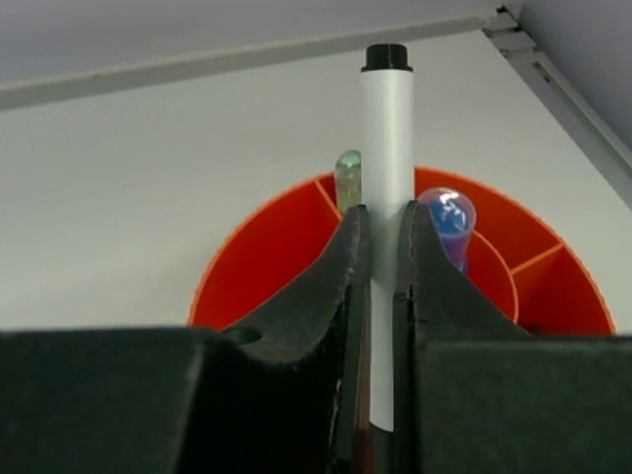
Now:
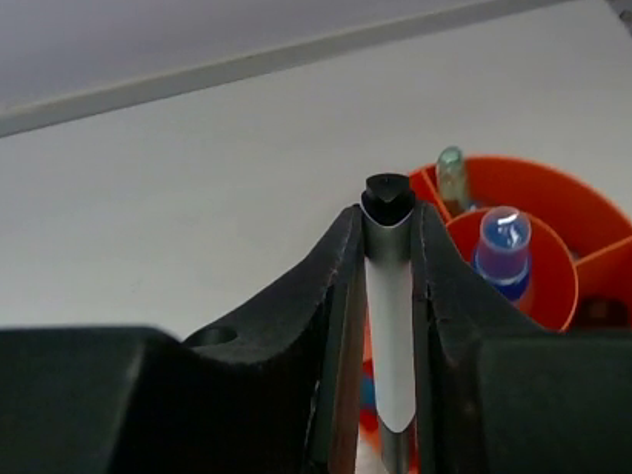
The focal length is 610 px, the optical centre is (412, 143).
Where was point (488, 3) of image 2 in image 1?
[368, 33]
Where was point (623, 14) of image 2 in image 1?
[502, 51]
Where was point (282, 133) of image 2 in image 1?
[138, 160]
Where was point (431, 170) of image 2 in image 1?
[326, 179]
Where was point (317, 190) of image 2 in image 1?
[182, 223]
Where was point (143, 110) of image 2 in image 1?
out of view
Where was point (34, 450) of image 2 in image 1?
on the gripper
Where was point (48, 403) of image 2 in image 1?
on the gripper
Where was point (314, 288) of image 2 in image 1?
on the gripper
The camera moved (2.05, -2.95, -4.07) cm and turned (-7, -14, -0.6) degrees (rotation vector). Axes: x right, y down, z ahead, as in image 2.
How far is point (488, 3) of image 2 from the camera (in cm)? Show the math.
Same point in image 1: (368, 33)
Lens distortion: small
Without the rotation = (368, 33) rotated by (7, 14, 0.6) degrees = (521, -48)
Shift in y = -48 - 3 = -51 px
Pixels from centre = -48 - 143 = -191 px
Depth = (focal length × move down - pixels from centre × move ahead) / shift = (610 × (-2.95) - (-191) × (-4.07)) / (-51) = (-1799.5 - 777.37) / (-51) = -2576.87 / (-51) = 50.5 cm
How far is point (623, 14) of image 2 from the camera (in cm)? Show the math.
Same point in image 1: (502, 51)
Lens distortion: small
Without the rotation = (502, 51) rotated by (7, 14, 0.6) degrees = (670, -35)
Shift in y = -35 - 14 = -49 px
Pixels from centre = -35 - 143 = -178 px
Depth = (focal length × move down - pixels from centre × move ahead) / shift = (610 × (-2.95) - (-178) × (-4.07)) / (-49) = (-1799.5 - 724.46) / (-49) = -2523.96 / (-49) = 51.5 cm
